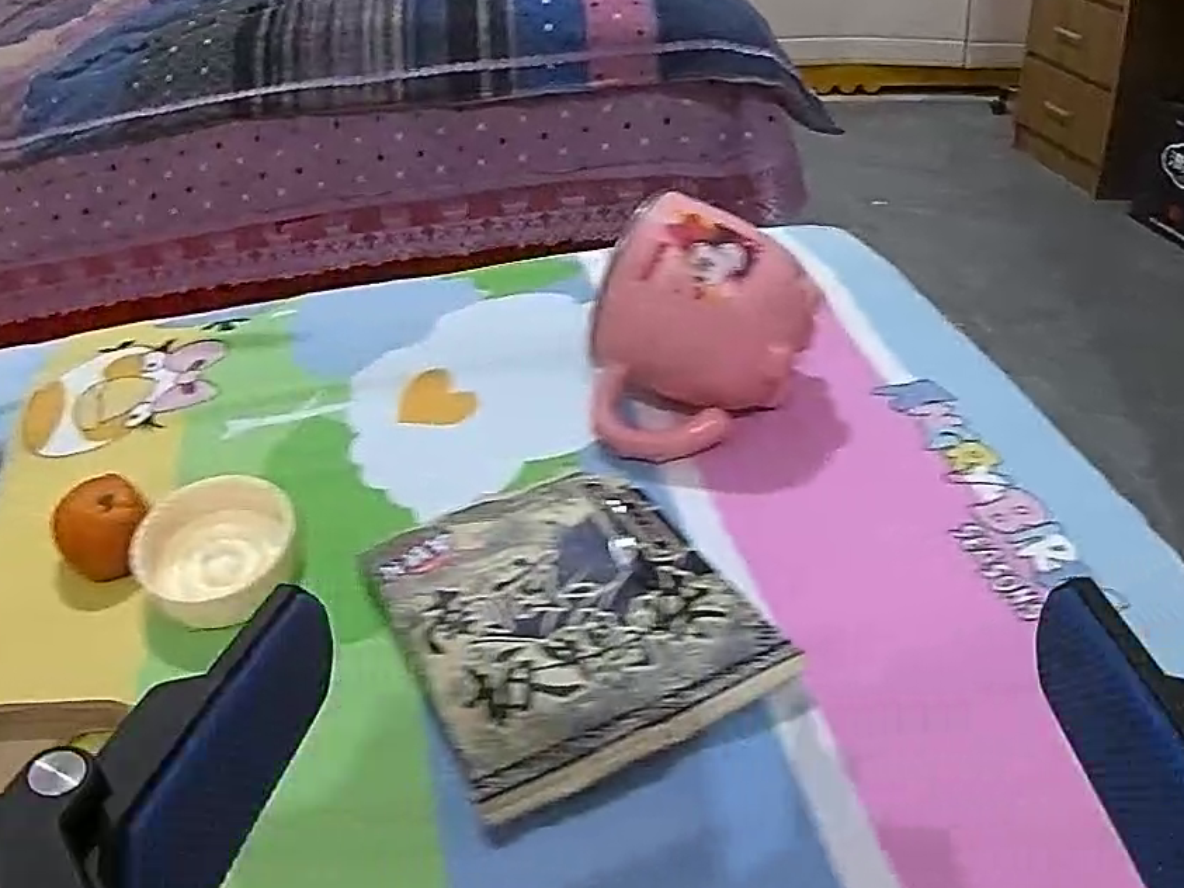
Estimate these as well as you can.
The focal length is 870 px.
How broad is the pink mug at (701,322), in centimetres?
7.9 centimetres.

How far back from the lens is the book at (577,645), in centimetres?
23.3 centimetres.

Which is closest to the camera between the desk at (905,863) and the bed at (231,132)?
The desk.

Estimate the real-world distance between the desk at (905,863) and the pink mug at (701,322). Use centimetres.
19.6 centimetres.

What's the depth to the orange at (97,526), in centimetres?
25.3 centimetres.

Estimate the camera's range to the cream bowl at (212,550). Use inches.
10.3 inches.

